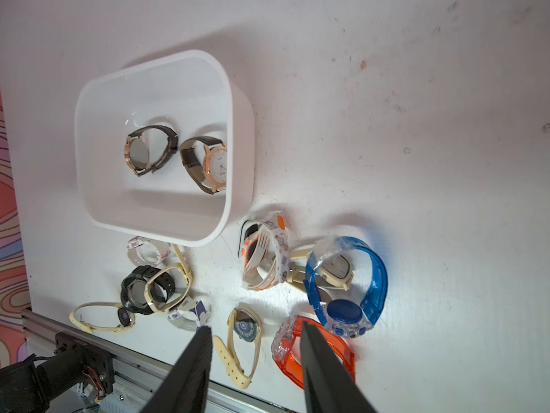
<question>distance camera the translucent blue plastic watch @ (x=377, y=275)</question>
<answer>20.7 cm</answer>
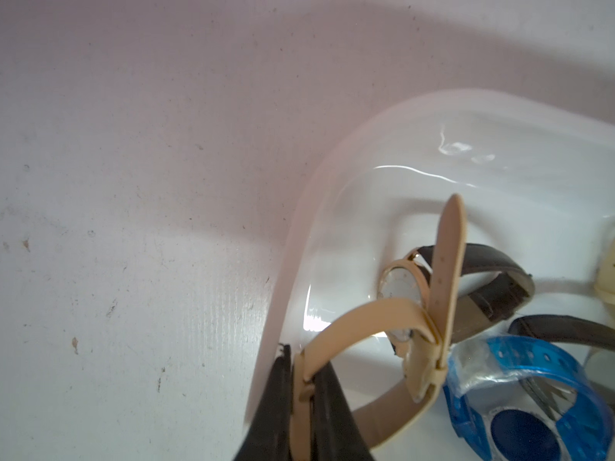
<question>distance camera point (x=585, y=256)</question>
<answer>14.3 cm</answer>
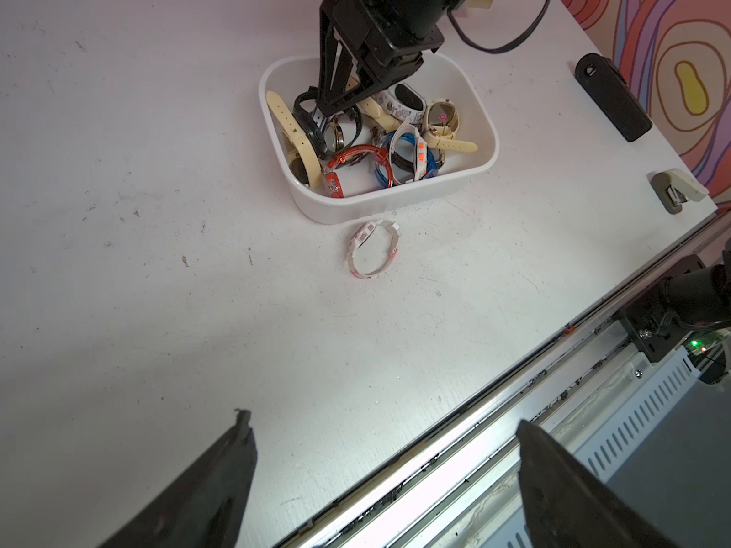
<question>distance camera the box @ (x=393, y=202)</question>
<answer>32.8 cm</answer>
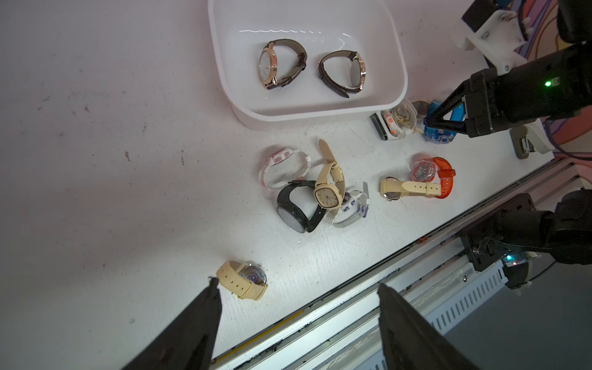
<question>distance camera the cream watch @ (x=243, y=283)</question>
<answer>18.8 cm</answer>
